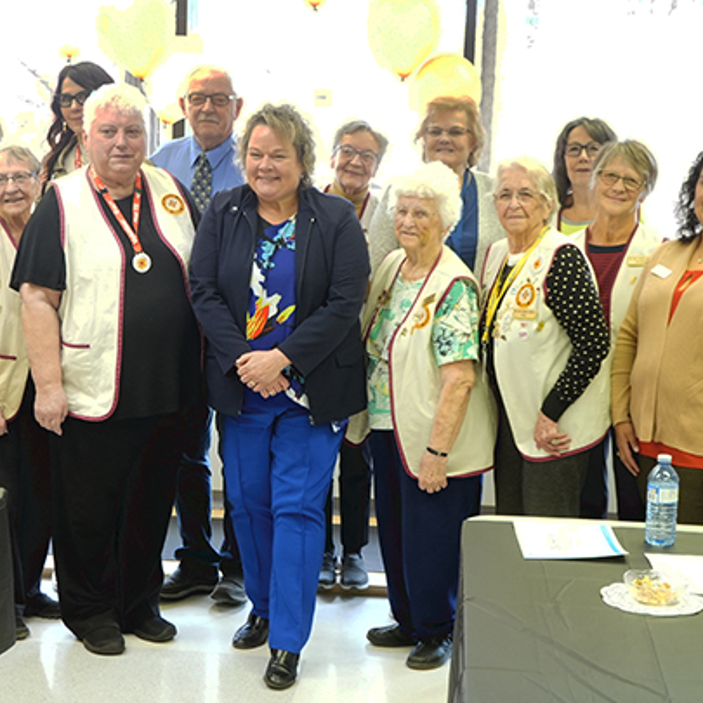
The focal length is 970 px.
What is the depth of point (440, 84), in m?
4.102
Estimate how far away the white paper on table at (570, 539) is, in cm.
196.8
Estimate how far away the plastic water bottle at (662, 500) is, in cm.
194.1
